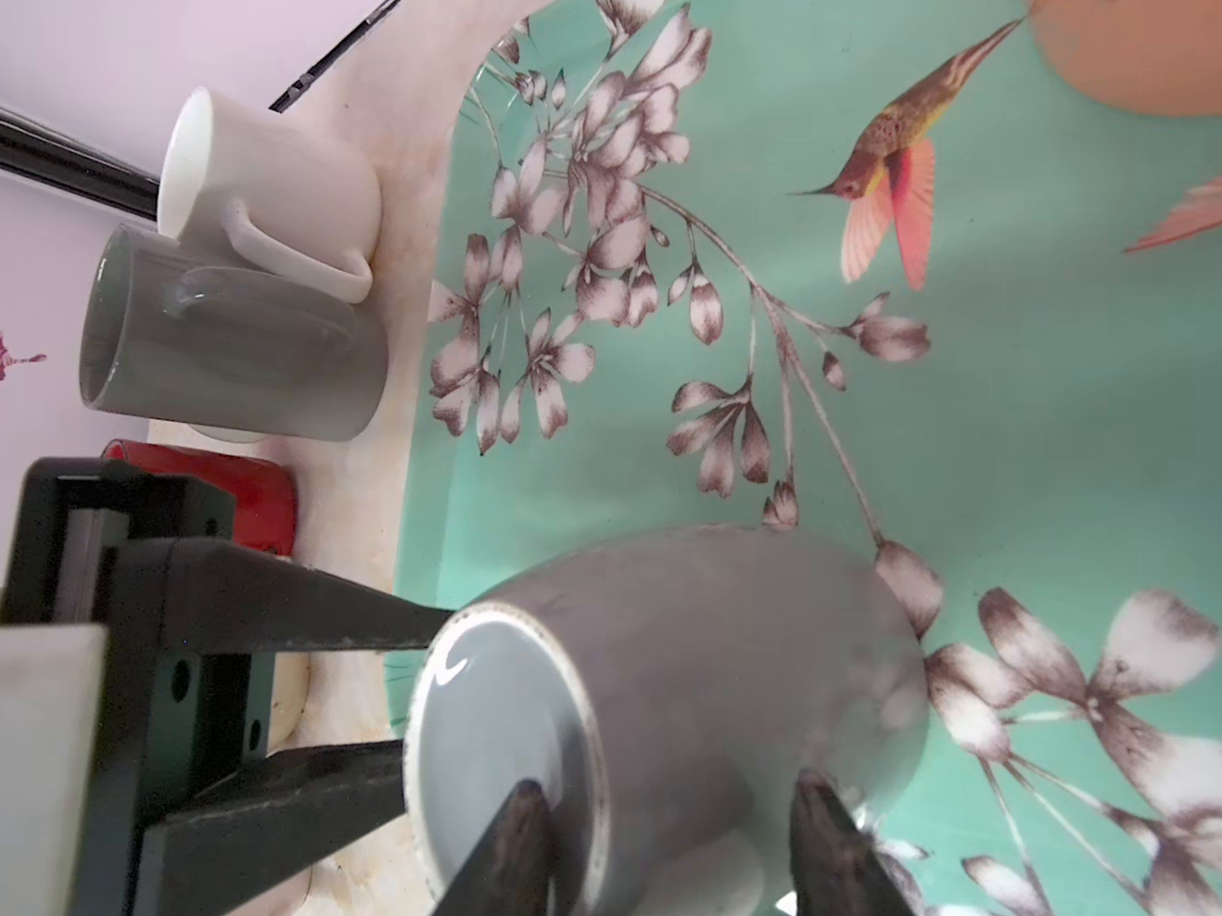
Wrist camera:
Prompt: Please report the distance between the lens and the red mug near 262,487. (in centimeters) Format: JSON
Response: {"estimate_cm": 38.3}

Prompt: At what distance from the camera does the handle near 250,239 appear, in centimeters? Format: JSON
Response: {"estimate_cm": 30.6}

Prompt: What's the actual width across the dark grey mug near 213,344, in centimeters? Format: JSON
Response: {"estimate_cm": 7.6}

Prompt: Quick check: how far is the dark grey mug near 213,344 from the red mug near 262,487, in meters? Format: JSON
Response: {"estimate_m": 0.124}

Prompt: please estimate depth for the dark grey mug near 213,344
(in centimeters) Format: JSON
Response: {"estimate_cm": 28.5}

